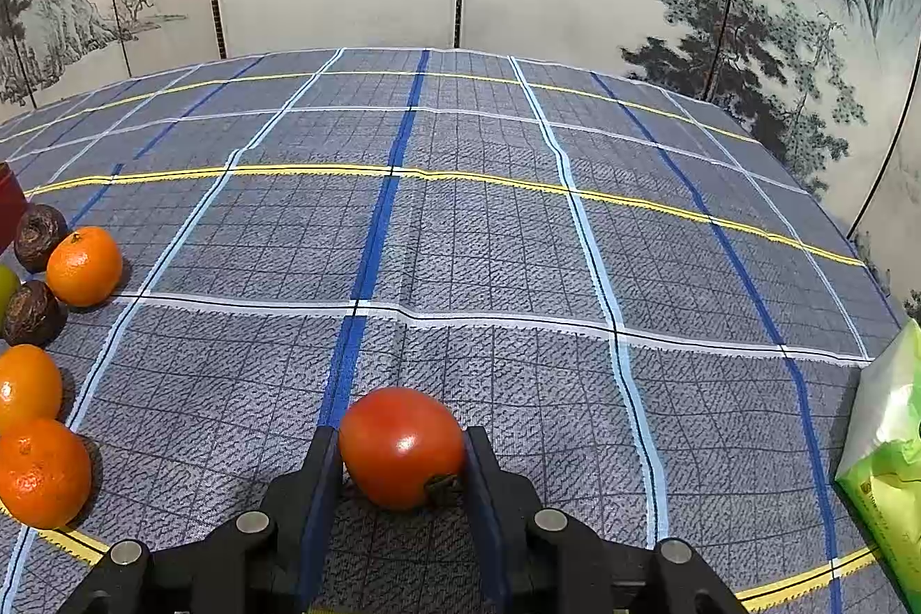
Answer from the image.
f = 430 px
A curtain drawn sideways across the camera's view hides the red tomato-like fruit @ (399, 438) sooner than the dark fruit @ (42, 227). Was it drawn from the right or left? right
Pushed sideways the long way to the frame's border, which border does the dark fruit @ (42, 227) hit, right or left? right
